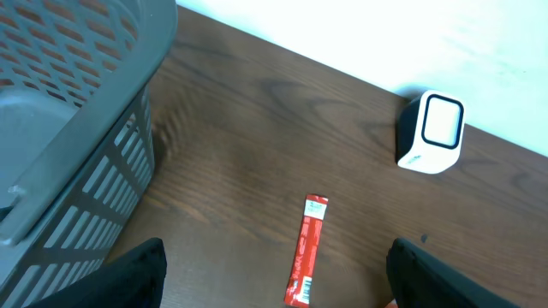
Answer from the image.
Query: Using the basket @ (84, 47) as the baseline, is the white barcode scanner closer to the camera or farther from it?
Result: farther
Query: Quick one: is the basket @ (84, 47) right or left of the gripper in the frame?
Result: left
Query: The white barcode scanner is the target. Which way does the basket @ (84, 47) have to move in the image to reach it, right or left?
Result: right
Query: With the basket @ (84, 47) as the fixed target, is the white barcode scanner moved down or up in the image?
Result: up
